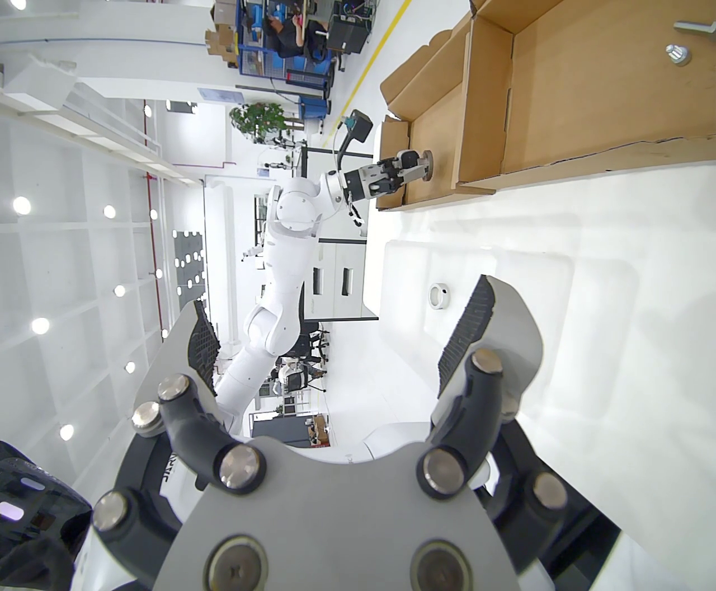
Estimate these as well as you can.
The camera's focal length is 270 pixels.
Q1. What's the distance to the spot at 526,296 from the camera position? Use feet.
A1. The distance from the camera to the spot at 526,296 is 1.1 feet.

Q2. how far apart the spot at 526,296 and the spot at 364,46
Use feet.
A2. The distance from the spot at 526,296 to the spot at 364,46 is 13.2 feet.

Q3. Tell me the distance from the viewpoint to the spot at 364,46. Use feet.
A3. The picture puts the spot at 364,46 at a depth of 10.2 feet.

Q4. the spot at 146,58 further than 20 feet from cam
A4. Nope

